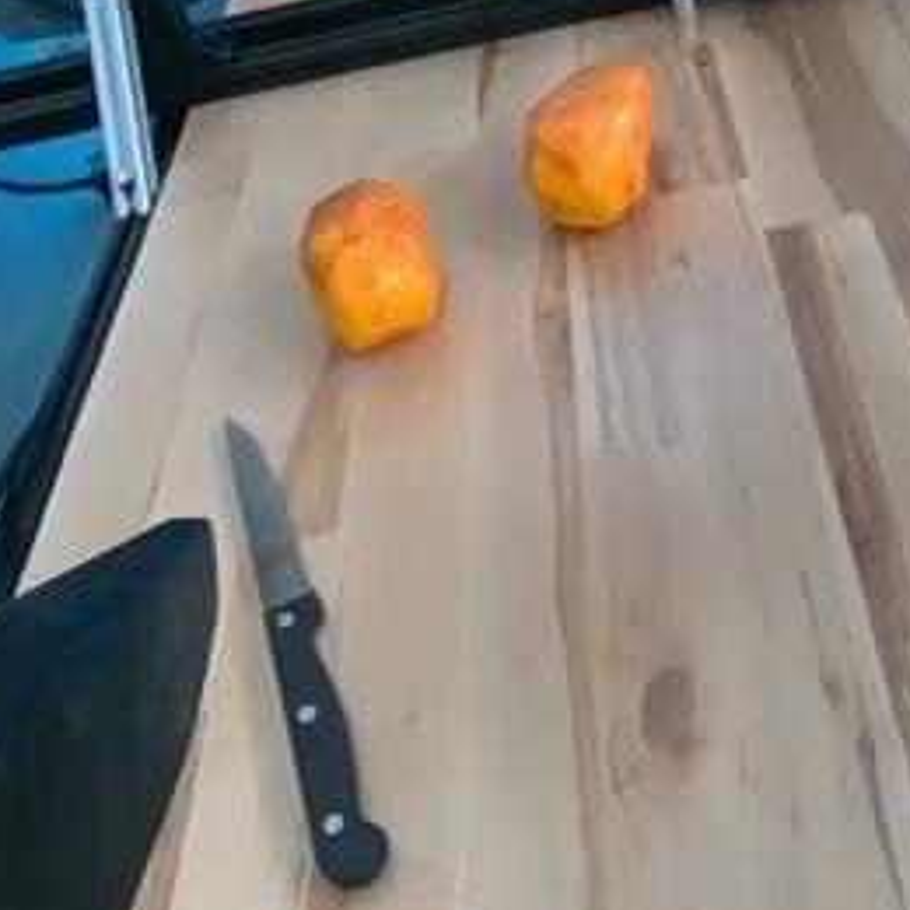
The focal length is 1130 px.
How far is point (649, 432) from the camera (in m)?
0.43
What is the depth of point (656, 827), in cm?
32.3
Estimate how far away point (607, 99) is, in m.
0.52
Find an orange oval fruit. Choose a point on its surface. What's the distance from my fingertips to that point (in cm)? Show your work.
Where the fingertips would meet: pixel (616, 555), depth: about 10.9 cm
Orange oval fruit: pixel (369, 257), depth: about 47.1 cm
Forward = object depth - fingertip depth = 47.1 - 10.9 = 36.2 cm
Right of the fingertips: about -6.8 cm
Down from the fingertips: about -6.2 cm
Straight-line distance = sqrt(forward^2 + right^2 + down^2) = sqrt(36.2^2 + (-6.8)^2 + (-6.2)^2) = 37.4 cm
